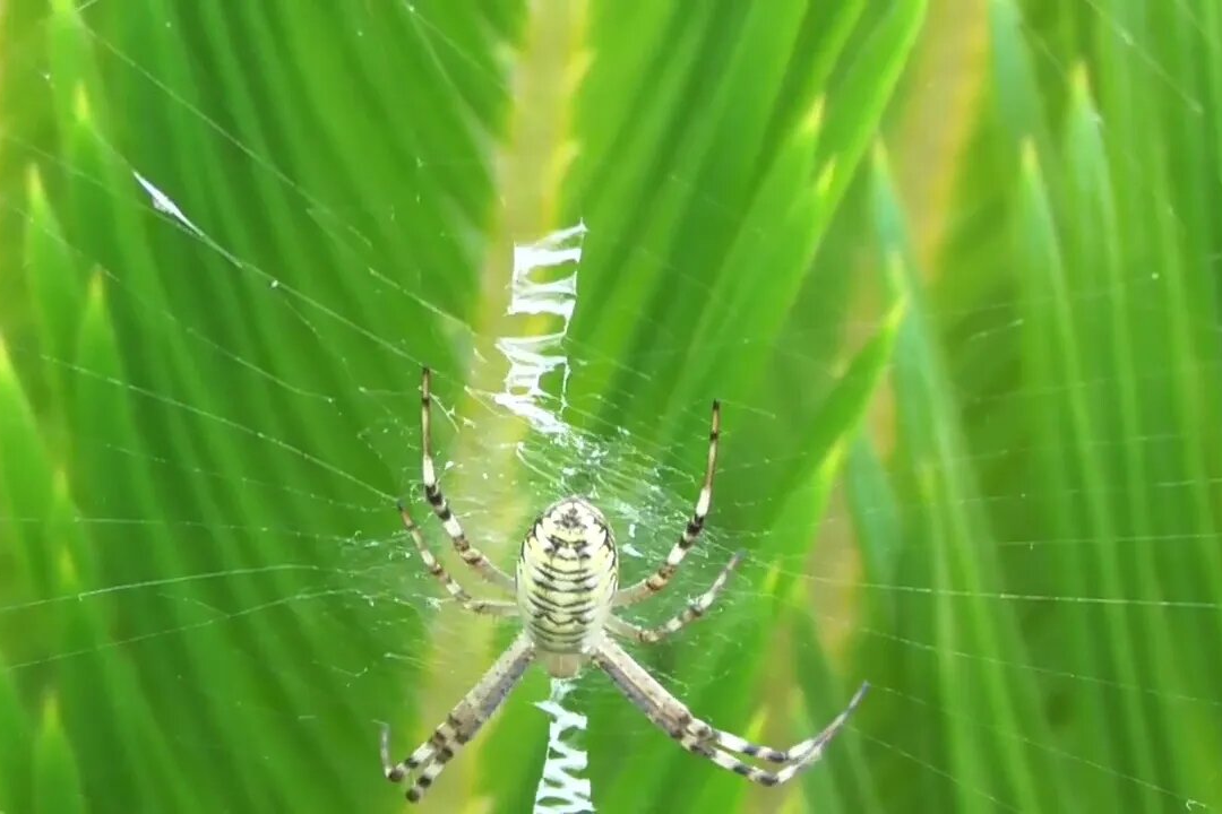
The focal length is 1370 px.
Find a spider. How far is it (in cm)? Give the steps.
Location: (582, 629)
Endpoints: (403, 525), (825, 742)
Span in pixels = sqrt((825 - 403)**2 + (742 - 525)**2) = 475 px
True span ~ 3.7 cm
Distance from the camera = focal length * true span / span in pixels = 1370 * 3.7 / 475 = 10.7 cm
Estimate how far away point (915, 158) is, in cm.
10.4
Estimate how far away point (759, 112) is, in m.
0.081
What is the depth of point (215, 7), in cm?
7.9
